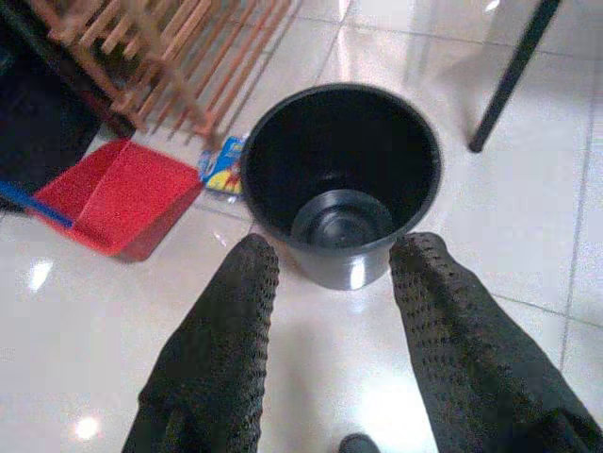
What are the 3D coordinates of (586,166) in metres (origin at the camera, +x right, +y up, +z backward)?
(0.530, 0.112, -0.722)

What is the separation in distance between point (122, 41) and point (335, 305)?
572 mm

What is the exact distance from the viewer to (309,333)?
2.221 ft

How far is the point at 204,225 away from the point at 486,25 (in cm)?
78.2

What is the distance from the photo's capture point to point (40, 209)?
639 millimetres

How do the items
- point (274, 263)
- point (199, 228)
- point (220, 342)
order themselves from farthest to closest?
point (199, 228)
point (274, 263)
point (220, 342)

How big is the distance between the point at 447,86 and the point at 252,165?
535 millimetres

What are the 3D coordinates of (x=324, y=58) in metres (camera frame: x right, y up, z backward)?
(0.047, 0.399, -0.920)

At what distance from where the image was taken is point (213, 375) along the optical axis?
0.061m

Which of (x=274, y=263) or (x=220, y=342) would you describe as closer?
(x=220, y=342)

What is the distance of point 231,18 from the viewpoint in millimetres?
1004

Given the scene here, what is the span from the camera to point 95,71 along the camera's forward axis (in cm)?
73.1

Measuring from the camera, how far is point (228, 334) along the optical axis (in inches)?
2.59

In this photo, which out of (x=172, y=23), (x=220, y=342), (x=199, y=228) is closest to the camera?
(x=220, y=342)

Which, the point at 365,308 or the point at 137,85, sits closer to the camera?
the point at 365,308

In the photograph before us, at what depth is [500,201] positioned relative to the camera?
0.719 meters

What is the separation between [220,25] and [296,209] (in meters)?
0.502

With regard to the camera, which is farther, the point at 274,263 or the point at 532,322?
the point at 532,322

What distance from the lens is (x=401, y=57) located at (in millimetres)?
887

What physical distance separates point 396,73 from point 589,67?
1.286 feet

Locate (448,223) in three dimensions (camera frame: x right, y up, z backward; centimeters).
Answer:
(26.9, 0.5, -71.8)

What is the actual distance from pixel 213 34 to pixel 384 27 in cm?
40.8

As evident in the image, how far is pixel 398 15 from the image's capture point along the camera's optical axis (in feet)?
3.073
